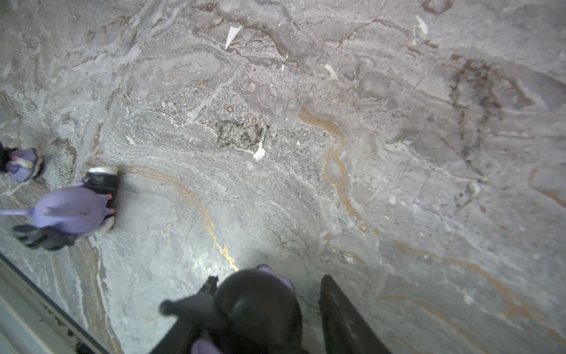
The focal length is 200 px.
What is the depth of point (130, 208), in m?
0.148
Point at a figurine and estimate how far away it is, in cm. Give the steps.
Location: (73, 213)
Endpoints: (57, 189), (79, 237)
Size in the image = √((79 − 57)² + (237 − 189)²) = 53 px
True size ≈ 3.2 cm
Depth = focal length × true size / size in the image = 200 × 3.2 / 53 = 12.1 cm
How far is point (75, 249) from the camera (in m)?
0.154
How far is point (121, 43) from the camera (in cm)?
19.5
